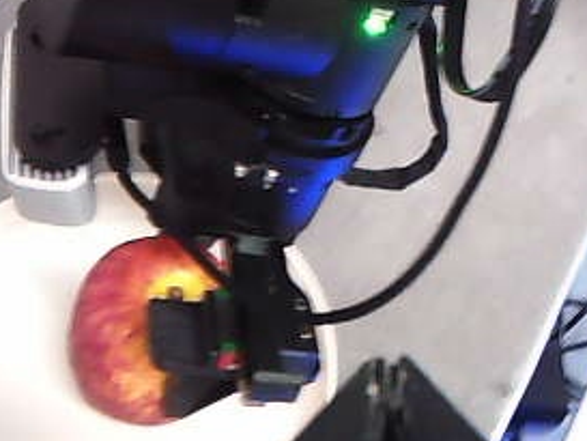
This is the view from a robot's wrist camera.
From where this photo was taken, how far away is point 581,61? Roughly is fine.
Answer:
58 centimetres
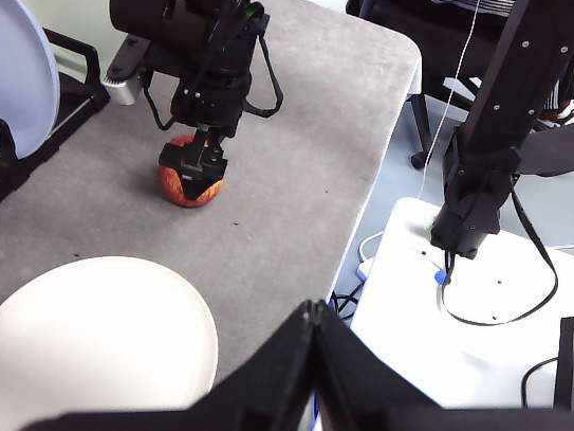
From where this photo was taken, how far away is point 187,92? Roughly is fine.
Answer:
43 centimetres
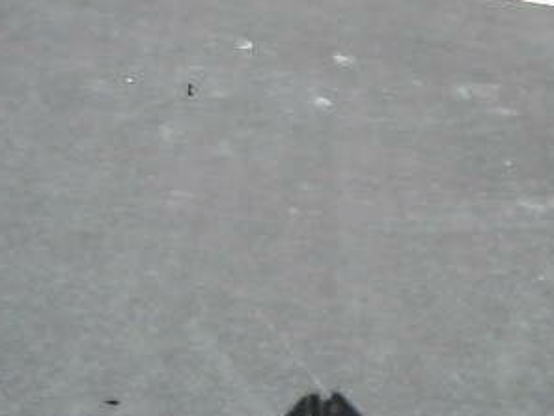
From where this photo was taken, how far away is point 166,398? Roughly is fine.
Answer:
28 centimetres
